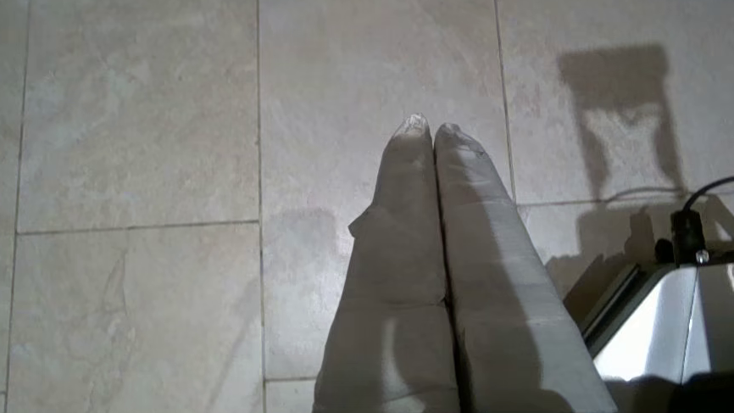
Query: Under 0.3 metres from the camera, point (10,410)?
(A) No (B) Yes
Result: A
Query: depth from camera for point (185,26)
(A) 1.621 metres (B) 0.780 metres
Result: B
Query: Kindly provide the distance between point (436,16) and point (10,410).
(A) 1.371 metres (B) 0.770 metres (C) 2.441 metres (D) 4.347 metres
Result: B
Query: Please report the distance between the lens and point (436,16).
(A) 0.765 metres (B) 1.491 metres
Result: A
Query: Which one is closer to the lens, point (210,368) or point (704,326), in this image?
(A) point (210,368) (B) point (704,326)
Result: B
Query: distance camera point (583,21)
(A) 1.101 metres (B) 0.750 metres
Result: B
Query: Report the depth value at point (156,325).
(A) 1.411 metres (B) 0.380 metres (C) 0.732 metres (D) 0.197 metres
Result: C
